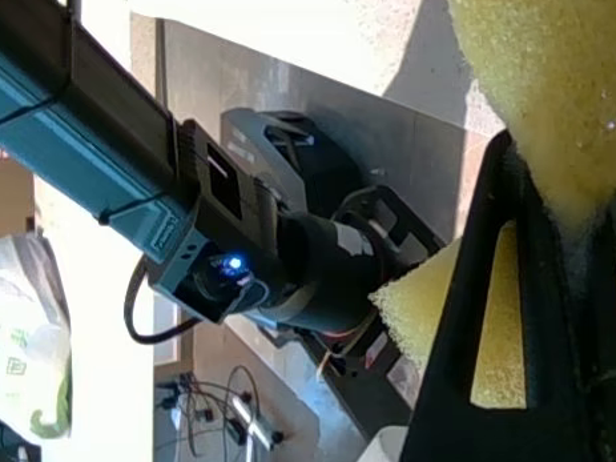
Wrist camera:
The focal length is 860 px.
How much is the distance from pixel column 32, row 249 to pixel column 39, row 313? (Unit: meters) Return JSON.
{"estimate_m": 0.14}
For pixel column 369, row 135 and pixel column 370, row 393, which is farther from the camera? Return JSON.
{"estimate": "pixel column 369, row 135"}
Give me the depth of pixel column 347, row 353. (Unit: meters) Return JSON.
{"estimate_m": 0.68}
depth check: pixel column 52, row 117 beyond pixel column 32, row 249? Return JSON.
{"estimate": false}
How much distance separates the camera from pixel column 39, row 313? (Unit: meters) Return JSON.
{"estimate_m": 1.64}
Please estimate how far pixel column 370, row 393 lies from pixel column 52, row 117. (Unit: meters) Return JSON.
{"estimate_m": 0.33}
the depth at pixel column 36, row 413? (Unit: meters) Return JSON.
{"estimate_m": 1.68}
